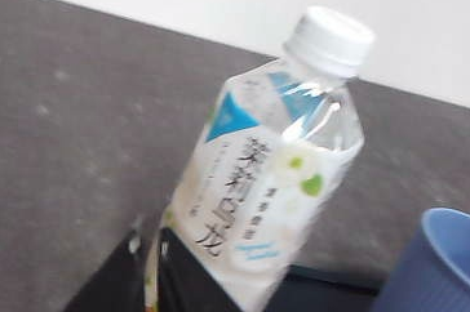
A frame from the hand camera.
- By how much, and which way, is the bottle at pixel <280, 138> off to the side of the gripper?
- 50 mm to the right.
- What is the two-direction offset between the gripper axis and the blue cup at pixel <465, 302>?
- 161 mm to the right, then 131 mm down.
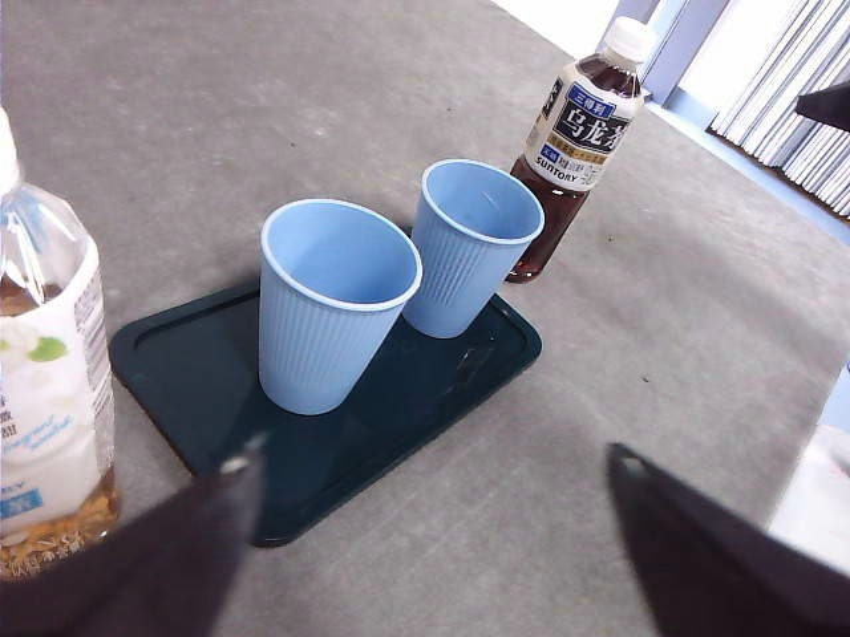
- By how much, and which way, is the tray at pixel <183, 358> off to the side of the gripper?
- 155 mm to the left.
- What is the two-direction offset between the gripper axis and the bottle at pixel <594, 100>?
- 107 mm to the right, then 67 mm up.
